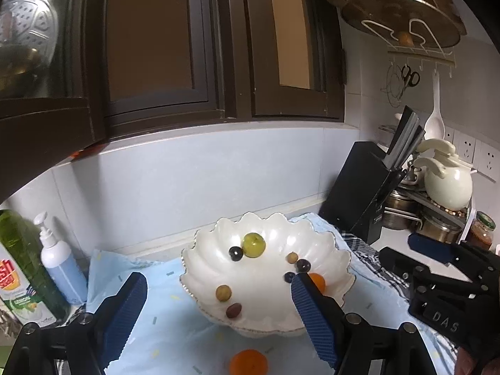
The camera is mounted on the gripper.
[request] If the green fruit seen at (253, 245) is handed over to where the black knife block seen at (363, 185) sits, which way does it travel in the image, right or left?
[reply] right
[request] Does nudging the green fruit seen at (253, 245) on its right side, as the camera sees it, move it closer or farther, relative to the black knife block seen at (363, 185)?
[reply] farther
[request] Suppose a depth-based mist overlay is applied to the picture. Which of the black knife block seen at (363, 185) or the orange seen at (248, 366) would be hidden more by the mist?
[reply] the black knife block
